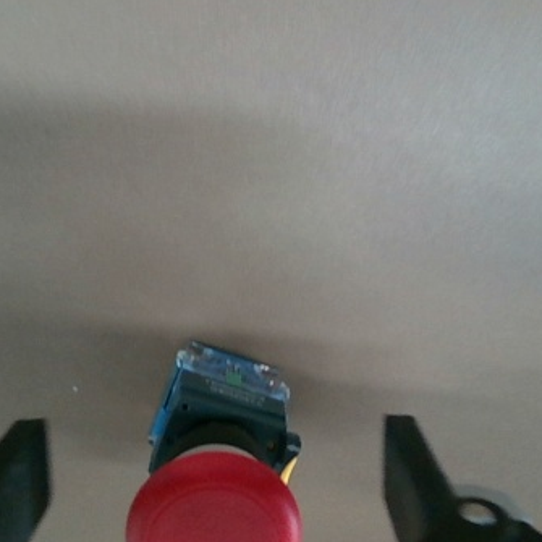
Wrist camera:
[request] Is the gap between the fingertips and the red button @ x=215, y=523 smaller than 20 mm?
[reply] No.
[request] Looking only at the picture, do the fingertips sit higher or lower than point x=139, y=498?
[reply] Higher.
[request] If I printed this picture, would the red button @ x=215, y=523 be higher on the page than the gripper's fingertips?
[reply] No.
